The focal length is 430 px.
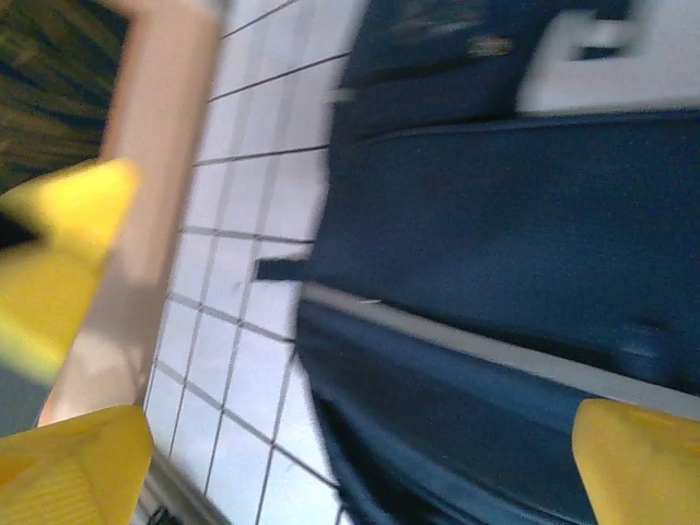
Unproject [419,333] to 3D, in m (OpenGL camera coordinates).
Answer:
(0.034, -0.032, -0.213)

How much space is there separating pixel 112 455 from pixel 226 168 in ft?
1.771

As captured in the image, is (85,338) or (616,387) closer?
(616,387)

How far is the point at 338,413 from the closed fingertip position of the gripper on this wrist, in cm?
18.0

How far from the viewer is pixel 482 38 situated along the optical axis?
240 millimetres

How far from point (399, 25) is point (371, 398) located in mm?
242

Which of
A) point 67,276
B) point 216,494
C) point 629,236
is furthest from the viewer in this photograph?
point 216,494

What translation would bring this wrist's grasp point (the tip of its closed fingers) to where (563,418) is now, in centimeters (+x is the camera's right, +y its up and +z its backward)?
(7.7, -2.2, -6.6)

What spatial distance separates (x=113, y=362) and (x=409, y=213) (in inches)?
24.18

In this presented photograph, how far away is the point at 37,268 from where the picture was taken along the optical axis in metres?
0.129

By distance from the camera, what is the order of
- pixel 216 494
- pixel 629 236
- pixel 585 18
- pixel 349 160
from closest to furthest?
pixel 629 236 < pixel 585 18 < pixel 349 160 < pixel 216 494

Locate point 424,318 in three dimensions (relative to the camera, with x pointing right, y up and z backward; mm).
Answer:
(37, -26, -215)

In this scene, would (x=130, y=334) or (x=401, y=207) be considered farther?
(x=130, y=334)

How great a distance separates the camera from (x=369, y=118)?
0.292 m

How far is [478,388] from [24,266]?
17.1 centimetres

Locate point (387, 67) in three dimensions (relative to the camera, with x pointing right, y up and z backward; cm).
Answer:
(2.6, 13.5, -29.1)

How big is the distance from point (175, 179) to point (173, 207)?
44mm

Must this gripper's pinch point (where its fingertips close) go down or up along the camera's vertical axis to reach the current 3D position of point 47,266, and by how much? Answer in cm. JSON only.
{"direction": "up", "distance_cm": 3.5}

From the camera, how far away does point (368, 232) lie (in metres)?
0.252

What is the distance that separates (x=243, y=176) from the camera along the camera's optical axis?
54.5 centimetres

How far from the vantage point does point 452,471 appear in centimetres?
18.5

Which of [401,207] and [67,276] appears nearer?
[67,276]

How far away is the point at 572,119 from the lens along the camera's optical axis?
0.182 m

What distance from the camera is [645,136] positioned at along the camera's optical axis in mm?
161

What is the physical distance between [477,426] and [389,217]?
117 millimetres

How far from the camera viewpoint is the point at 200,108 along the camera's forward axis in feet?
2.215

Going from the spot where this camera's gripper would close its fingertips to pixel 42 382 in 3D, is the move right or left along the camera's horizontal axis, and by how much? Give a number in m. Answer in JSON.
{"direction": "left", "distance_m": 0.095}
